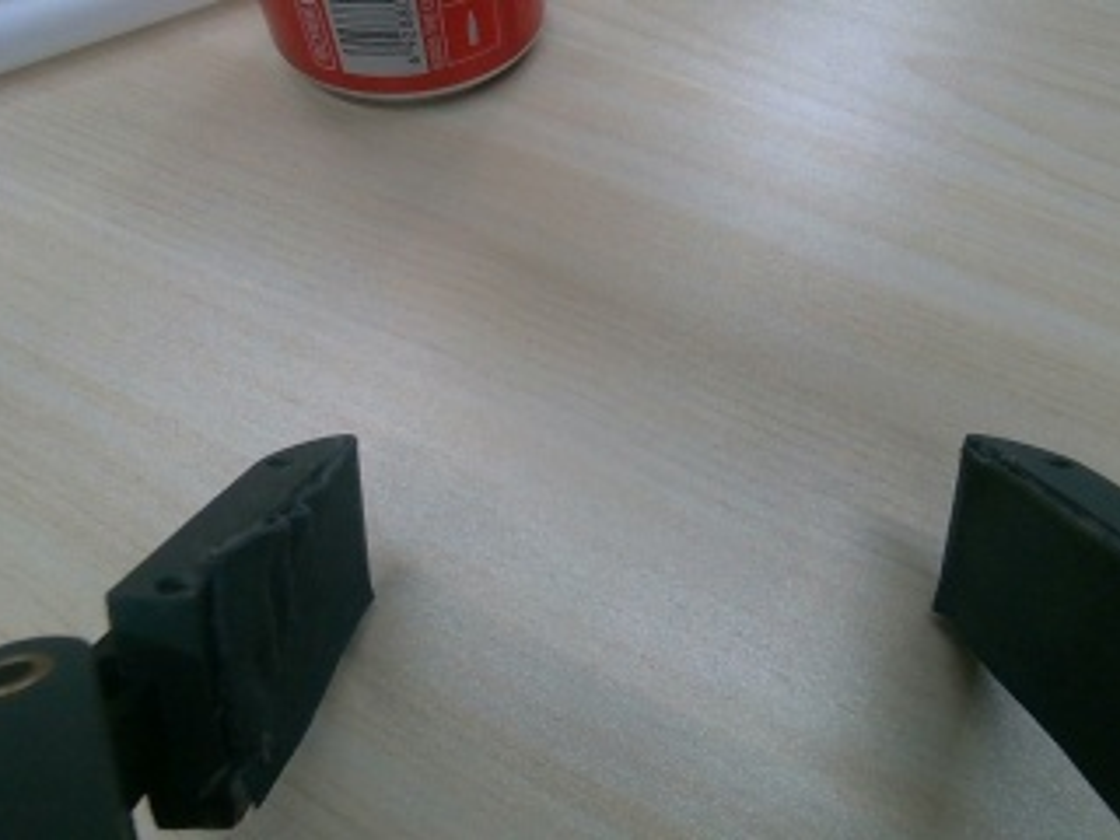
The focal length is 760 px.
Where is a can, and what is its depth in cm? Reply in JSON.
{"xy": [379, 47], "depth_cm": 13.9}
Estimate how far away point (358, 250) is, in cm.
13.4
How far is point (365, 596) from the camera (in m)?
0.102
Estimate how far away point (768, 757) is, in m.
0.096
